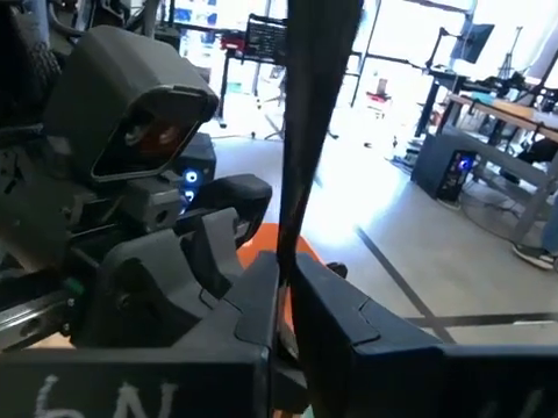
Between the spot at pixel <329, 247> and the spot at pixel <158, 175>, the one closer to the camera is the spot at pixel <158, 175>.
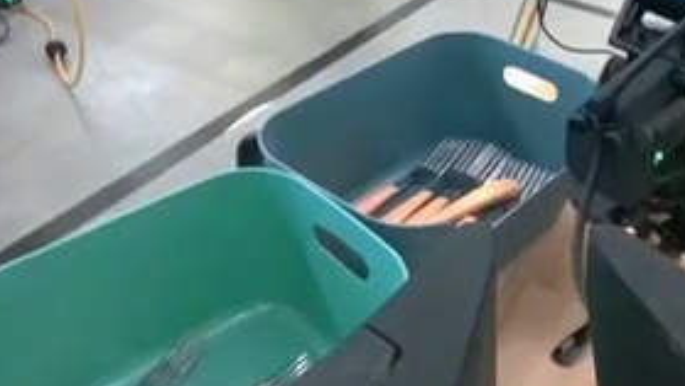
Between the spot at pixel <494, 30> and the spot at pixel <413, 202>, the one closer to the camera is the spot at pixel <413, 202>.
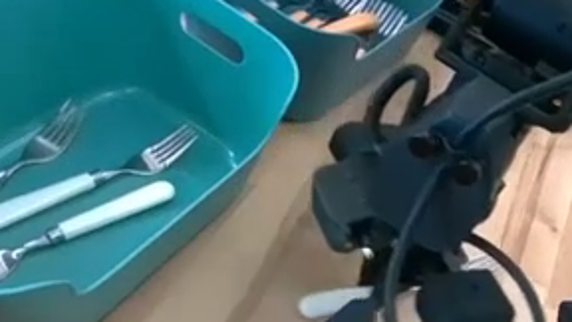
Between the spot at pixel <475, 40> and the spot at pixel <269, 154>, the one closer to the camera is the spot at pixel <475, 40>.
